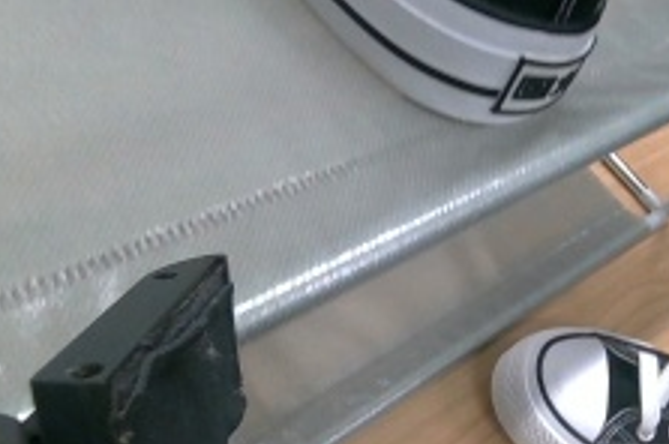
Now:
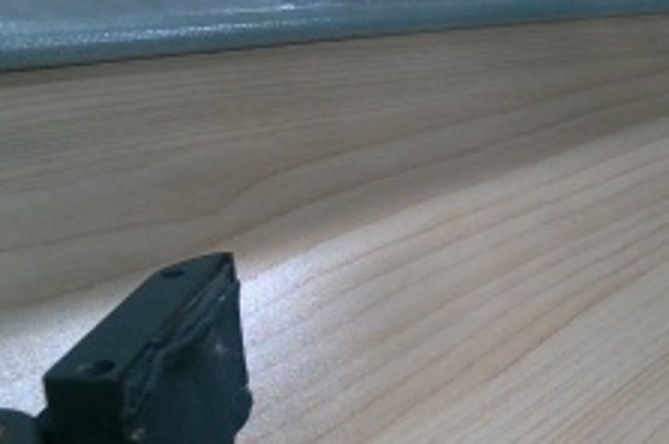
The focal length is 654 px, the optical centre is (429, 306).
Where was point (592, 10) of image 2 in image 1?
[487, 336]
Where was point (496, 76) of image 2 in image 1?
out of view
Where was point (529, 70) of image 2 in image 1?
[436, 424]
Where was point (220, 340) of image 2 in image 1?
on the gripper
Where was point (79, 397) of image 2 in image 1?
on the gripper
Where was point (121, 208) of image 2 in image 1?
out of view
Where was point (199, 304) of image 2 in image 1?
on the gripper
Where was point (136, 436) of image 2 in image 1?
on the gripper
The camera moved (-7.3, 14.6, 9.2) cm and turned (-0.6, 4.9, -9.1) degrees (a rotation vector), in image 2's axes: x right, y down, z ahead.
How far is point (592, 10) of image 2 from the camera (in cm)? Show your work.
Match in image 1: (487, 336)
Lens distortion: small
Corrected for the turn = (487, 336) rotated by (0.6, -4.9, 9.1) degrees = (426, 333)
Parallax in y = 333 - 10 = 323 px
Pixels from centre = 333 - 306 = 27 px
Depth = (focal length * move down - pixels from centre * move ahead) / parallax = (654 * 14.6 - 27 * 9.2) / 323 = (9548.4 - 248.4) / 323 = 9300 / 323 = 28.8 cm
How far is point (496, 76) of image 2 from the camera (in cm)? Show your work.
Match in image 1: out of view, so can't triangulate
Depth ~ 23.7 cm
